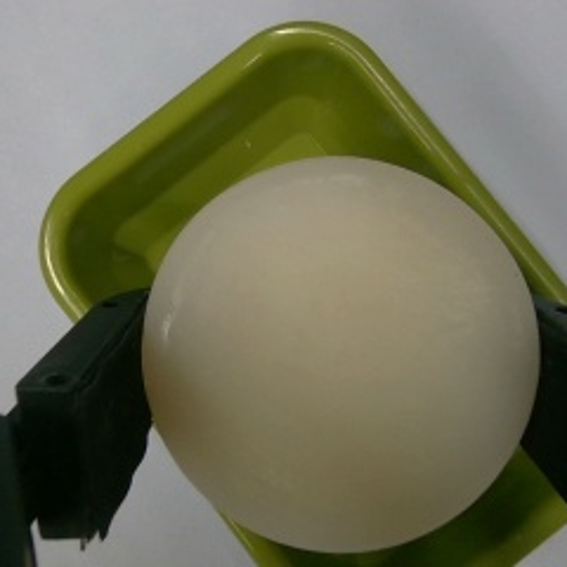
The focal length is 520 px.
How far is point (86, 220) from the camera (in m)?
0.121
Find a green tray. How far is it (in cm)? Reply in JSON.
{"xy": [301, 98], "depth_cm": 13.6}
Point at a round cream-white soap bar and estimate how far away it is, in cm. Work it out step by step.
Position in the image: (343, 341)
Edges: (145, 355), (537, 355)
Size in the image = 537 - 145 = 392 px
Real size ≈ 6.2 cm
Distance = focal length · real size / size in the image = 520 · 6.2 / 392 = 8.2 cm
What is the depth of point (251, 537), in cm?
11.5
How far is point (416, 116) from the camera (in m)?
0.120
